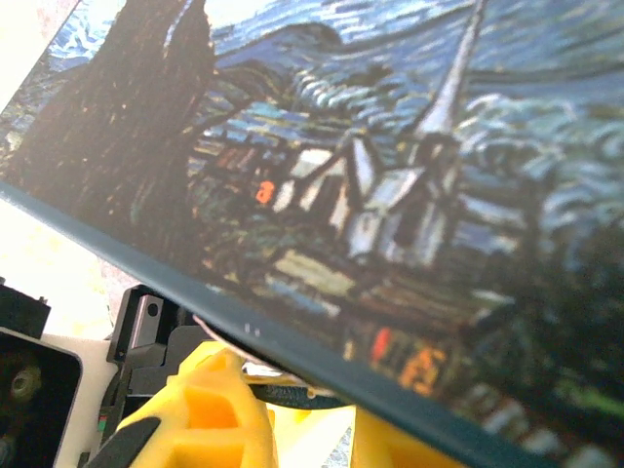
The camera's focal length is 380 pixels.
[request] Estimate the camera's range to the spot at 237,176. In millimeters, please. Roughly is fine.
[reply] 67 mm
[request] depth from camera for the spot at 358,78
In millimeters, please. Roughly is fine.
[reply] 66 mm
[request] Which object lies further away from the lens, the spot at 129,322 or the spot at 58,283?
[reply] the spot at 58,283
[request] At what distance from the camera does the spot at 587,421 appear? In millimeters, please. Roughly is fine.
[reply] 45 mm
[request] is the spot at 297,102 further away than 90 mm from cam
(Y/N)
[reply] N
[request] Find the distance between the spot at 67,296 and the camera. In millimeters, please. Roughly is fine.
[reply] 585 mm
